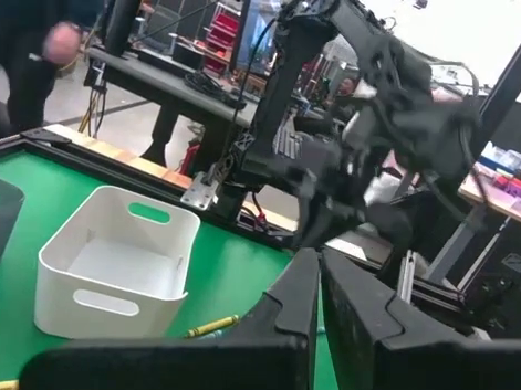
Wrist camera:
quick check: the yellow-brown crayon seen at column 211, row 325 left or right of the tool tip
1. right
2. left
2

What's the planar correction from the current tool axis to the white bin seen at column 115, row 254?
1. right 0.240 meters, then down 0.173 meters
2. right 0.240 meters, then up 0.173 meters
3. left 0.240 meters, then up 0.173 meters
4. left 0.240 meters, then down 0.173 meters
4

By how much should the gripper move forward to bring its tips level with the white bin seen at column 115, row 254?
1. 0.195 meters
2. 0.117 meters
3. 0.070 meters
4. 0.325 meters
4

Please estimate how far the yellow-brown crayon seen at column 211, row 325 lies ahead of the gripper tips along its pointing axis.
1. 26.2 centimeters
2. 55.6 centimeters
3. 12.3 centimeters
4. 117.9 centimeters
1

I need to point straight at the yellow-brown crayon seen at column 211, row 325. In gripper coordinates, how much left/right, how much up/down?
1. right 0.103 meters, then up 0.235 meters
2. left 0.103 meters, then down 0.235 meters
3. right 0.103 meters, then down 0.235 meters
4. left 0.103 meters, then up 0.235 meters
2

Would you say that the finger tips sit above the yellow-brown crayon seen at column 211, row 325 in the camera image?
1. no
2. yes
2

